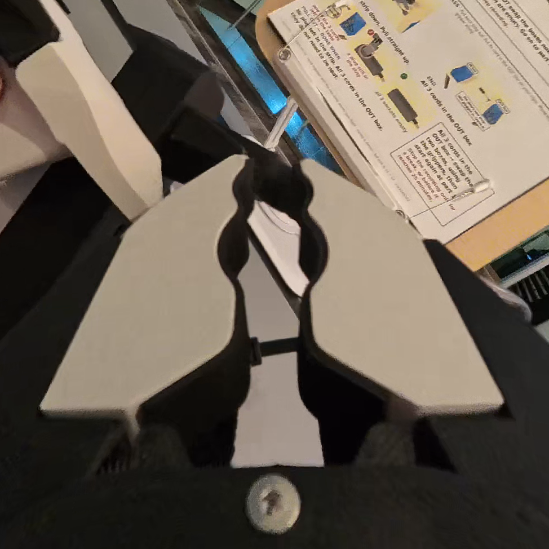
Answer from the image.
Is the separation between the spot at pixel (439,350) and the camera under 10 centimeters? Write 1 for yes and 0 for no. 1
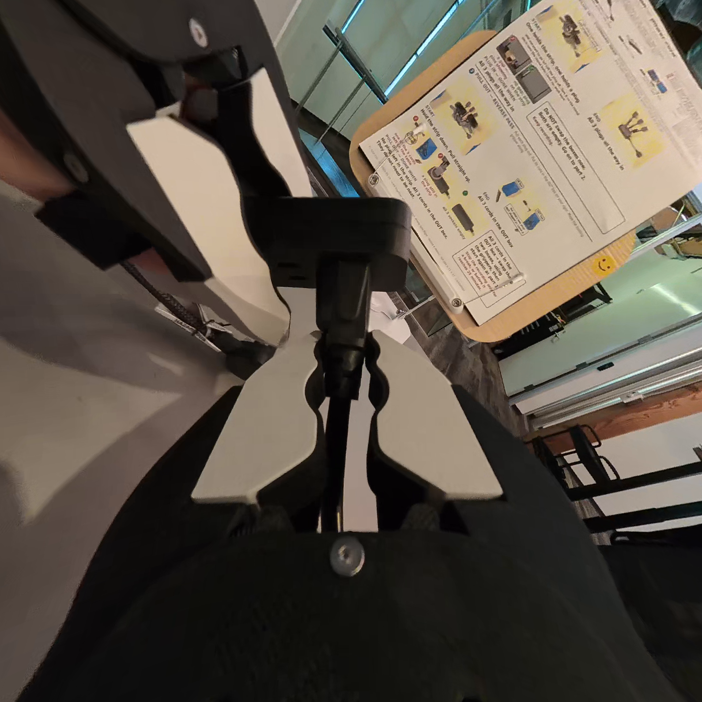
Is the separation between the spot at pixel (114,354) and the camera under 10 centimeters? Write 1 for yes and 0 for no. 0
